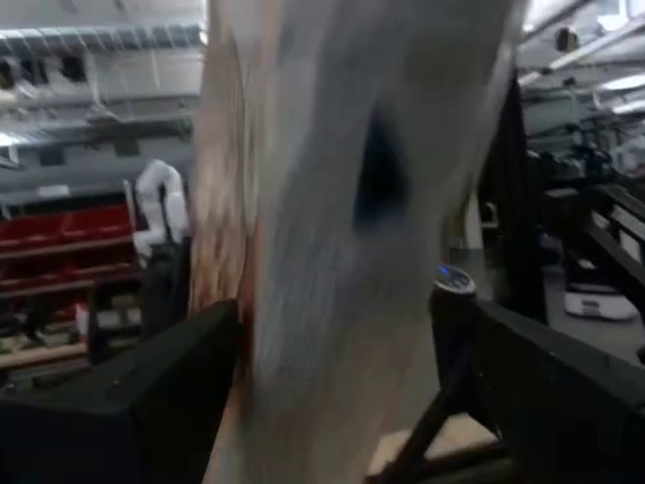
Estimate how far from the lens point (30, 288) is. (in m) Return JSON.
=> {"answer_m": 3.3}
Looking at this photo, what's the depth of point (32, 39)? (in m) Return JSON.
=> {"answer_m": 3.5}
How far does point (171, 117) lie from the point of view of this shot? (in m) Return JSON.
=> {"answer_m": 4.4}
